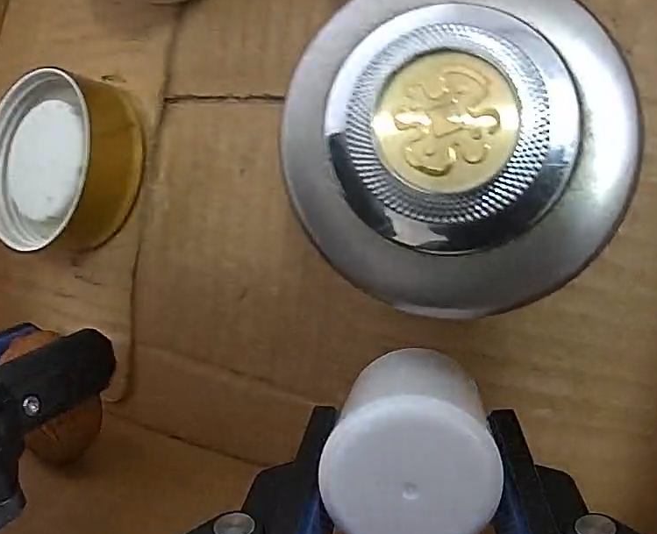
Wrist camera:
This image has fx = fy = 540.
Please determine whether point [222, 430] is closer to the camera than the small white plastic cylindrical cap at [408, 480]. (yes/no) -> no
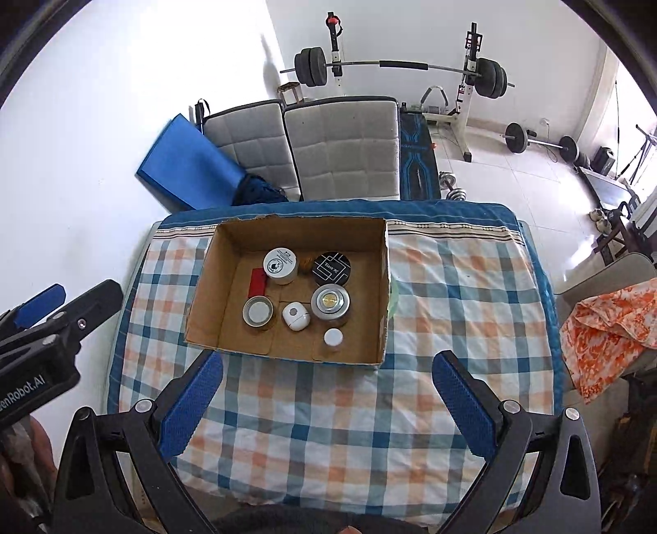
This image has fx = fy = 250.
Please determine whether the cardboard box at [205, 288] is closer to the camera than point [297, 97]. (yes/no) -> yes
